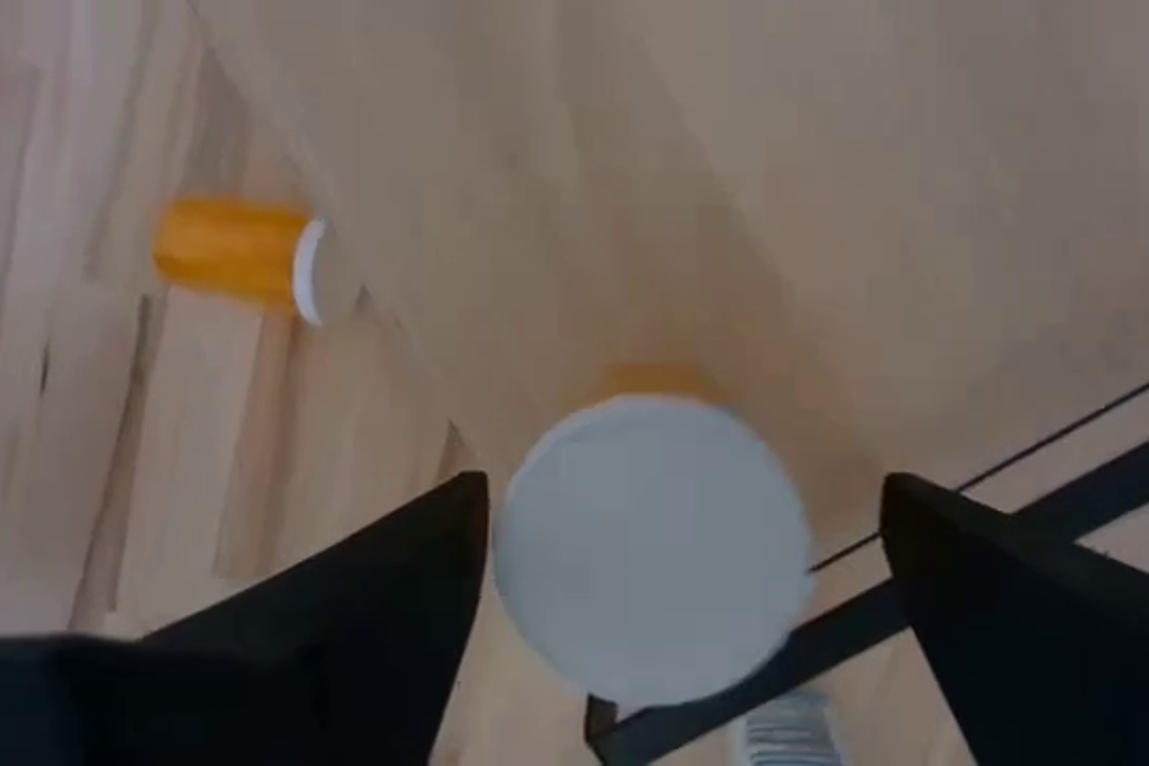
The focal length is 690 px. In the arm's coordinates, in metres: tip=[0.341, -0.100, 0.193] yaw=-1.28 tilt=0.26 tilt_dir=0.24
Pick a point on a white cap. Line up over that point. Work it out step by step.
White cap: pixel (654, 539)
Where the gripper would land: (696, 509)
Gap right in the image ≈ -0.007 m
Gap up in the image ≈ -0.001 m
Image right, in the arm's axes = (cos(yaw), sin(yaw)) = (cos(-1.28), sin(-1.28)) = (0.287, -0.958)
Image up, in the arm's axes = (-sin(yaw), cos(yaw)) = (0.958, 0.287)
Move = gap right × image right + gap up × image up = -0.007 × (0.287, -0.958) + (-0.001) × (0.958, 0.287) = (-0.003, 0.006) m
Goal = tip + move = (0.341, -0.100) + (-0.003, 0.006) = (0.338, -0.094) m
Distance to move = √((-0.003)² + 0.006²) = 0.007 m
Lined up to begin with (within 0.02 m)? 0.007 < 0.02, so yes
